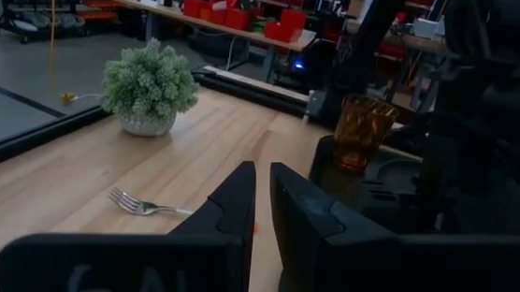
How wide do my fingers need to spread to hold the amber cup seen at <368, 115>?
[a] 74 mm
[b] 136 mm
a
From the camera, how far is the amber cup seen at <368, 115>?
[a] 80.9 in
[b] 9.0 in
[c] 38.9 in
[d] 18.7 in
d
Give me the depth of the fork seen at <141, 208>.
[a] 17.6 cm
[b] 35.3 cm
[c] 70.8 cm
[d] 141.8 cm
b
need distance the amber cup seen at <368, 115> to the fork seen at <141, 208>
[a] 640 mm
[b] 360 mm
b
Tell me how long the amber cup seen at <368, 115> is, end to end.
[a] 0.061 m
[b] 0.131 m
b
